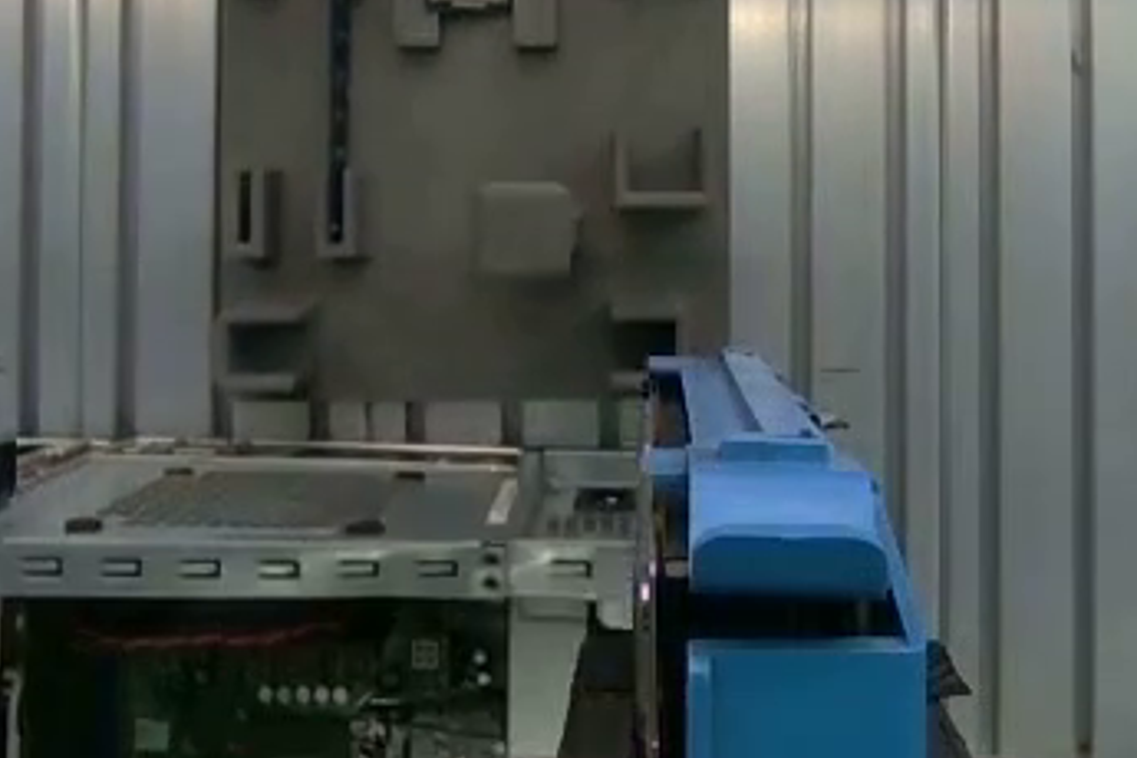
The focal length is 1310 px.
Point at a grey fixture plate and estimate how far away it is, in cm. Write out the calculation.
Location: (472, 149)
Edges: (219, 156), (729, 156)
Span in the image = 729 - 219 = 510 px
Physical span ≈ 20.9 cm
Depth = focal length · physical span / span in the image = 1310 · 20.9 / 510 = 53.7 cm
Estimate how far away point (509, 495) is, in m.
0.43
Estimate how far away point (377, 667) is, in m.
0.52
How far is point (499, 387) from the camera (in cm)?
53.7
